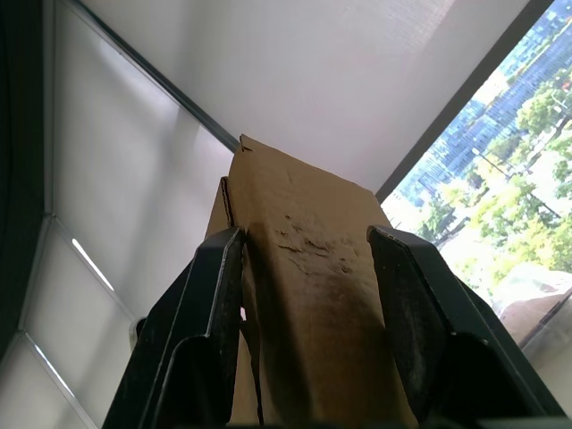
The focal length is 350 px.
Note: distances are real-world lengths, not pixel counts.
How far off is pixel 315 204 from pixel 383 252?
4.1 cm

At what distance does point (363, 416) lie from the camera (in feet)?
0.236

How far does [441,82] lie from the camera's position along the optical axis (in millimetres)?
677

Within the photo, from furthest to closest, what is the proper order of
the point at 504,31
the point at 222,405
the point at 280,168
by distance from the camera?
1. the point at 504,31
2. the point at 280,168
3. the point at 222,405

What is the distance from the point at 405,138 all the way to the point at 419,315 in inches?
28.98

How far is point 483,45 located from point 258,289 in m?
0.708

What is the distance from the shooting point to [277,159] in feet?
0.448

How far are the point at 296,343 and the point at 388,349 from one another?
26 mm

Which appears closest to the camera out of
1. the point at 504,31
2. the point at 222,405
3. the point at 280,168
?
the point at 222,405

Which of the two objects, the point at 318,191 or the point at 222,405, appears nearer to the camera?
the point at 222,405

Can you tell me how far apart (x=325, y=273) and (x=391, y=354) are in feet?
0.087

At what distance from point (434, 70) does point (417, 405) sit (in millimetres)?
730

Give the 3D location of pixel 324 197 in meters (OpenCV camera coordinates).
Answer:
(0.014, -0.005, 0.132)

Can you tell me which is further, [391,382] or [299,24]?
[299,24]

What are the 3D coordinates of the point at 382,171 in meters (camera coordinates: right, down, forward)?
(0.217, -0.089, 0.793)

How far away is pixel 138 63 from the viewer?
3.239ft

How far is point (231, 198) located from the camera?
126 millimetres

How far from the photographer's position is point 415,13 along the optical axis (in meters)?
0.649

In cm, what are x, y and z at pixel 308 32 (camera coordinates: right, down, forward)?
(4.8, -38.7, 75.6)

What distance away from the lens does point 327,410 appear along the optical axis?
0.229ft

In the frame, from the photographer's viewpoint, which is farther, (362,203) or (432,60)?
(432,60)

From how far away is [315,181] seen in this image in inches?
5.43

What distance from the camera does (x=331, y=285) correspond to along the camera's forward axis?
96 mm
